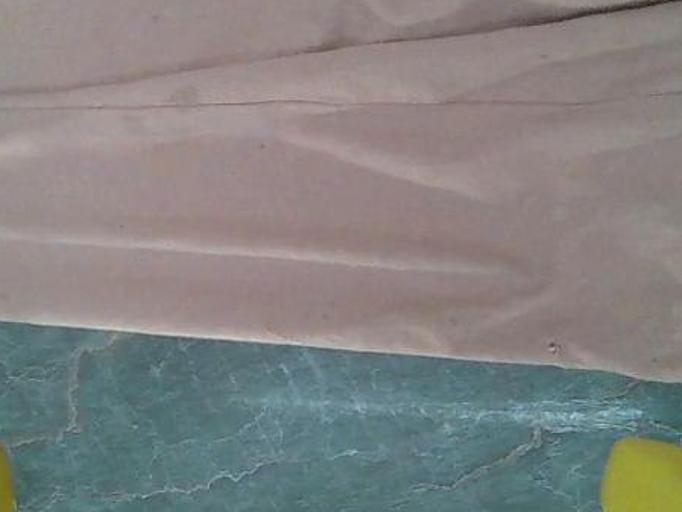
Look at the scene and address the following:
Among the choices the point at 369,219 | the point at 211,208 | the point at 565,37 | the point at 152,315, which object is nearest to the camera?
the point at 565,37

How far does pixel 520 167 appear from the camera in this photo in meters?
0.21

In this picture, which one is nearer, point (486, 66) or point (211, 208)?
point (486, 66)

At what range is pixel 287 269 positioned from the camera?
244mm

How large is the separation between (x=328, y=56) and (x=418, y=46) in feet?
0.11

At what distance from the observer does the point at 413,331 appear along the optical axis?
0.761ft

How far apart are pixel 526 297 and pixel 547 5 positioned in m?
0.10

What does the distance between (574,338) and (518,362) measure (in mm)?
21

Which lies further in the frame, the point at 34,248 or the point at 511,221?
the point at 34,248

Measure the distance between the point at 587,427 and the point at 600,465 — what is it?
15mm

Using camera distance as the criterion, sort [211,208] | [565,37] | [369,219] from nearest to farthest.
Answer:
1. [565,37]
2. [369,219]
3. [211,208]

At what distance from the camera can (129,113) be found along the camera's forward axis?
0.25 metres

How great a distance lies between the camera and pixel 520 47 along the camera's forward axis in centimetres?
20.0

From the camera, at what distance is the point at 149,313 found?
27.2 centimetres

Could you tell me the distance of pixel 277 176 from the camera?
237 mm

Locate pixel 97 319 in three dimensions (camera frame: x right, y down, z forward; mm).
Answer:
(-119, 31, 283)

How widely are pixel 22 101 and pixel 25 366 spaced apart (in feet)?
0.46

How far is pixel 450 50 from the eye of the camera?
0.21 meters

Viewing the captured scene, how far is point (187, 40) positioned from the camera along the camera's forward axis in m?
0.24

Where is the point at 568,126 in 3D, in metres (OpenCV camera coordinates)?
(0.076, -0.043, 0.201)

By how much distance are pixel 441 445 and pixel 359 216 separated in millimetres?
97

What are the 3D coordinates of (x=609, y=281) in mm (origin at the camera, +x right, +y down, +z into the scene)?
(91, 9, 208)

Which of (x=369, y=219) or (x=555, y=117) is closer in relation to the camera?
(x=555, y=117)
